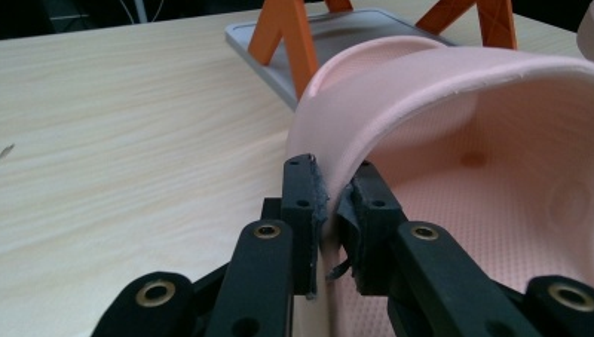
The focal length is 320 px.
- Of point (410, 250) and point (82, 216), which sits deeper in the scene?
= point (82, 216)
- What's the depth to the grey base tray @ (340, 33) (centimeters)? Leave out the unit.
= 39.2
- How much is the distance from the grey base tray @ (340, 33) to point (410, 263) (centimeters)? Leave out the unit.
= 37.7
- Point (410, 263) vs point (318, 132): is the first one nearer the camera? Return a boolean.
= True
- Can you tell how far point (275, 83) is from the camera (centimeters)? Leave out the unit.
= 29.3
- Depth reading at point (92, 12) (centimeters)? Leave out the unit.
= 187.8
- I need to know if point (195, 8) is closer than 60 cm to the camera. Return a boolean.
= False
